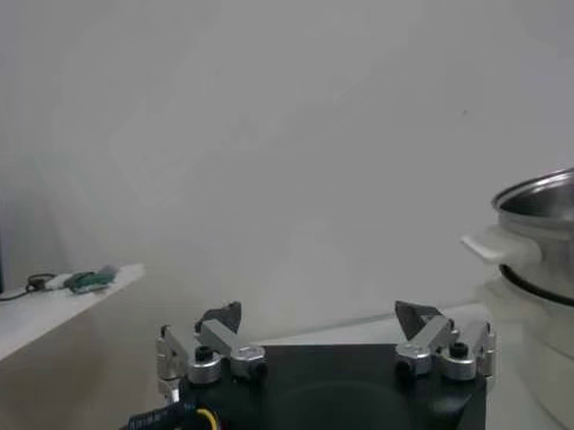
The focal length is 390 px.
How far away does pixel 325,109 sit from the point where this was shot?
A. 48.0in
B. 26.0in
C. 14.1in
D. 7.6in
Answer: B
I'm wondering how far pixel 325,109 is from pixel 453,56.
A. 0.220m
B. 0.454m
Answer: A
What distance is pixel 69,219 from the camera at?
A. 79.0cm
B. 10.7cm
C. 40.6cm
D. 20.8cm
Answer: A
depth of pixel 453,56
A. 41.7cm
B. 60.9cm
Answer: B
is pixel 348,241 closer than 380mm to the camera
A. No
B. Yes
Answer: A
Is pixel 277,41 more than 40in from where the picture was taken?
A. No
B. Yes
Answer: A
